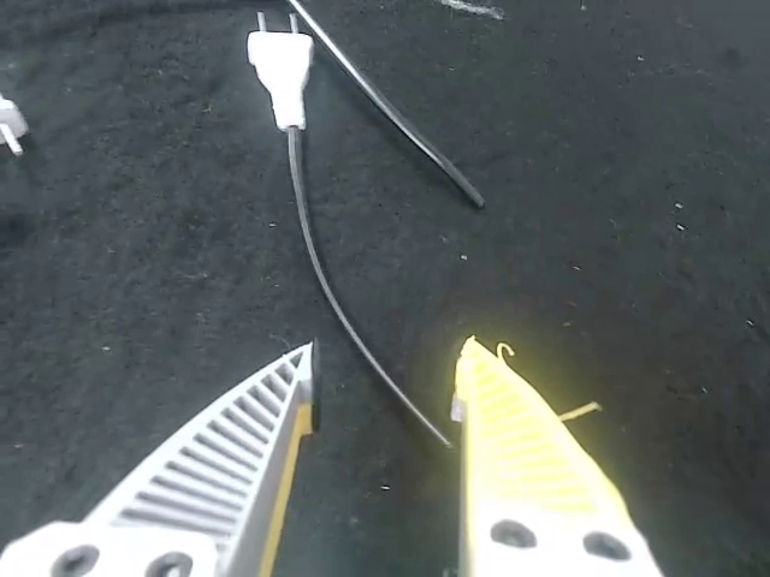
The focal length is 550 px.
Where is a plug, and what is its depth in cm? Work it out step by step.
Position in the image: (279, 54)
Opposite edges: (256, 71), (308, 71)
Size in pixels = 308 - 256 = 52 px
Real size ~ 1.9 cm
Depth = focal length * real size / size in pixels = 550 * 1.9 / 52 = 20.1 cm
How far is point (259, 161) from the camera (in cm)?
19.7
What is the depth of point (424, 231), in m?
0.198
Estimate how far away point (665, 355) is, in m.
0.196
